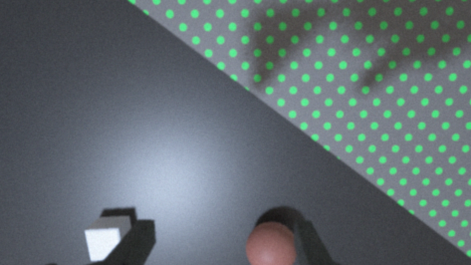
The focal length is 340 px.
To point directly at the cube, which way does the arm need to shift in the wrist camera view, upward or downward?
down
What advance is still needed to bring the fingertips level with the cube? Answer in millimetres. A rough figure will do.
112 millimeters
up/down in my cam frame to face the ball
down
